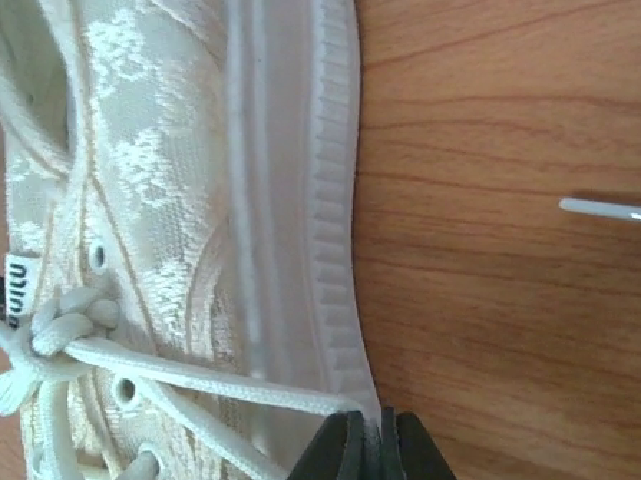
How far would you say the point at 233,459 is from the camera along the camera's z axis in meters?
0.104

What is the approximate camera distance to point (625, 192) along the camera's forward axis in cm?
10.7

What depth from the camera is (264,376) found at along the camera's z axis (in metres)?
0.115

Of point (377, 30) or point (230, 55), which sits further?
point (377, 30)

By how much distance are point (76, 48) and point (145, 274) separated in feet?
0.159

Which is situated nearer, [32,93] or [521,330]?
[521,330]

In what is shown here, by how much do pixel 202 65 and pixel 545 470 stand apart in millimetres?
109

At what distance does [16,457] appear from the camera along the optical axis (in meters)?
0.242

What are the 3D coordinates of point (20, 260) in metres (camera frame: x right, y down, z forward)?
(-0.070, 0.005, 0.136)

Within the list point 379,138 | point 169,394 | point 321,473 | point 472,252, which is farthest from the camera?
point 379,138

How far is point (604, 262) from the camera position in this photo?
108 mm

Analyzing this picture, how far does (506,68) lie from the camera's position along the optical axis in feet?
0.418

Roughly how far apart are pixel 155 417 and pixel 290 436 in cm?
2.7

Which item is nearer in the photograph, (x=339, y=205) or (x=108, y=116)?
(x=108, y=116)

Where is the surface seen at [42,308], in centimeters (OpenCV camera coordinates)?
(-6.0, 1.5, 12.6)

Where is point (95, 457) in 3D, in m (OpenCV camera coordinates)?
(-0.048, 0.047, 0.124)

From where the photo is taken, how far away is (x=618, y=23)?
112 mm

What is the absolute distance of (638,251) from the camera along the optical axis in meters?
0.104

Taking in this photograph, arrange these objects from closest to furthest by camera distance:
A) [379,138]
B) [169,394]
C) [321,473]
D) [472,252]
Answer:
[321,473] < [169,394] < [472,252] < [379,138]

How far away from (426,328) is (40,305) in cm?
8.9

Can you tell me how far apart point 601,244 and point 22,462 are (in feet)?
0.786

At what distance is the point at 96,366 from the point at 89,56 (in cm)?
6.2

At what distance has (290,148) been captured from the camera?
0.132 meters
